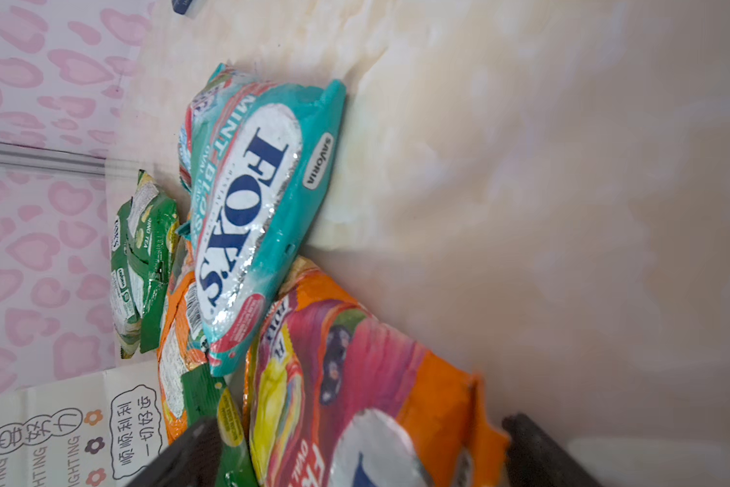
Only counting the approach direction, the teal pouch located at x=250, y=198 is forward of the fingertip plane by seven centimetres.
Only counting the approach direction, the red-yellow fruit pouch located at x=351, y=385 is forward of the fingertip plane by one centimetre.
Aiming the tool tip at the teal pouch located at x=250, y=198 without moving forward requires five centimetres left and four centimetres up.
